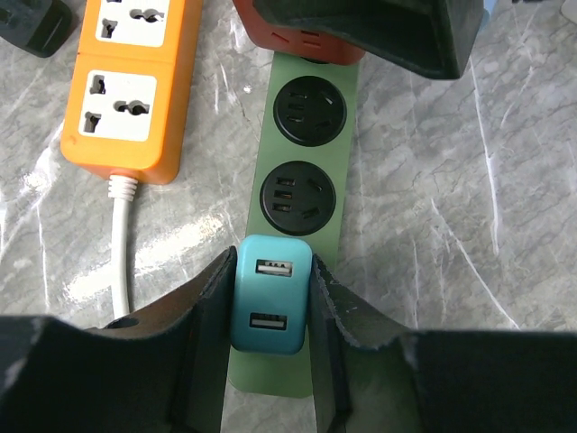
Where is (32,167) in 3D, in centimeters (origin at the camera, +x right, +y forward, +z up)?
(-14.4, 19.7, 2.9)

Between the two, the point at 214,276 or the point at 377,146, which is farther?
the point at 377,146

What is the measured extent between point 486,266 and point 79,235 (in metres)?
0.23

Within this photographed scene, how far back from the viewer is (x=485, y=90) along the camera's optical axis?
8.52 inches

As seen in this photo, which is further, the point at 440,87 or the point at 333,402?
the point at 440,87

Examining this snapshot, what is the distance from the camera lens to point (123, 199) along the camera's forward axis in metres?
0.19

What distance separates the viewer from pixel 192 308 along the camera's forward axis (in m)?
0.09

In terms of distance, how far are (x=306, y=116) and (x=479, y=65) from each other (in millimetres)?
127

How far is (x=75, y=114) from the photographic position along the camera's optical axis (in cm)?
17.1

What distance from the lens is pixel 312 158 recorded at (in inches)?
6.92

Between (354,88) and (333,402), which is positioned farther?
(354,88)

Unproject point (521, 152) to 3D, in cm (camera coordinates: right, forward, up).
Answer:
(14.3, 21.3, 4.0)

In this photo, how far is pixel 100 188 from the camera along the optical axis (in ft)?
0.65

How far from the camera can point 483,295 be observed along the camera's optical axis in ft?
0.66

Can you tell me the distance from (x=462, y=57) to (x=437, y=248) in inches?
5.33

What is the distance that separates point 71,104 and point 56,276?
0.09 m

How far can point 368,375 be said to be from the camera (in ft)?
0.16

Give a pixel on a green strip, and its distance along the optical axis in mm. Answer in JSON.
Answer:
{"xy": [302, 153], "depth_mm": 176}
